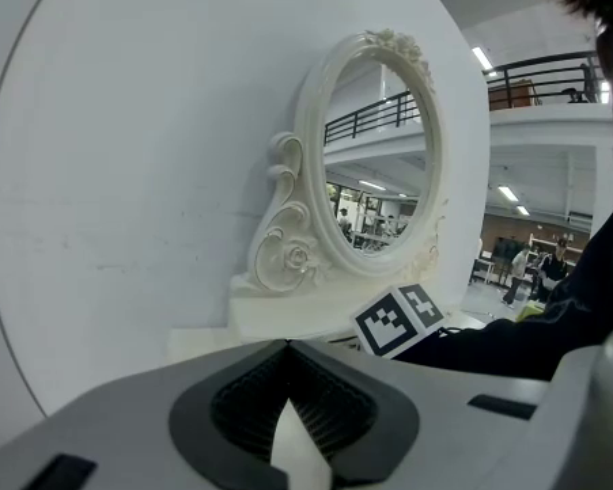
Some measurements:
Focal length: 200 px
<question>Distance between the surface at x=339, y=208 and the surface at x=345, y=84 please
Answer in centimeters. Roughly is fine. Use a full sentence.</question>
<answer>Taking depth into account, the surface at x=339, y=208 and the surface at x=345, y=84 are 30 cm apart.</answer>
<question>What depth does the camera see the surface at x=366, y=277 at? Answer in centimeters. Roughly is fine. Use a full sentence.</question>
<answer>The scene depth at the surface at x=366, y=277 is 53 cm.</answer>
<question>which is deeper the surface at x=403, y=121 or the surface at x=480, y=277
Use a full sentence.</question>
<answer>Of the surface at x=403, y=121 and the surface at x=480, y=277, the more remote from the camera is the surface at x=480, y=277.</answer>
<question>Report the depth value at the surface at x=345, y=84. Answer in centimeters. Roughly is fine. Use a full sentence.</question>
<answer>The depth of the surface at x=345, y=84 is 41 cm.</answer>
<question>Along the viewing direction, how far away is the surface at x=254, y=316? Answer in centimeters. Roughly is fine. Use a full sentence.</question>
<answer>The scene depth at the surface at x=254, y=316 is 34 cm.</answer>
